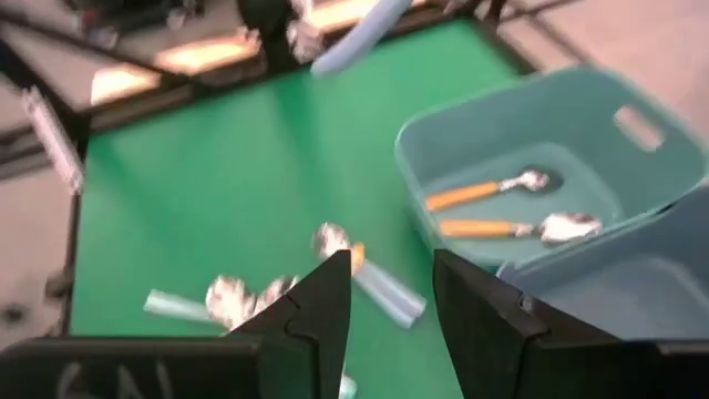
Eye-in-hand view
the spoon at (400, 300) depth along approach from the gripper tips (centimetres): 23.6
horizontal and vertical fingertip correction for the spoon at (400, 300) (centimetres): right 3.6, then down 18.3
